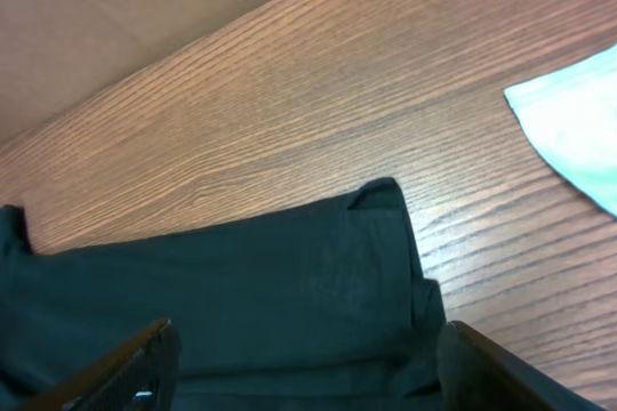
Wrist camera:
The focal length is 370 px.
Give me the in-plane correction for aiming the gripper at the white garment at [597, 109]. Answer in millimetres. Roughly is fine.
190 mm right, then 28 mm up.
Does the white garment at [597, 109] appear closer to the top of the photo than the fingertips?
Yes.
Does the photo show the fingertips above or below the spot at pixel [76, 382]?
Above.
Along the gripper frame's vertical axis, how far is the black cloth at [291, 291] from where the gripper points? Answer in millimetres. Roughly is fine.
113 mm down.
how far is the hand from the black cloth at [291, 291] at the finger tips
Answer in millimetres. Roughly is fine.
200 mm.
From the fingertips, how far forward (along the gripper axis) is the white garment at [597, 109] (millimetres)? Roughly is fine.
175 mm.
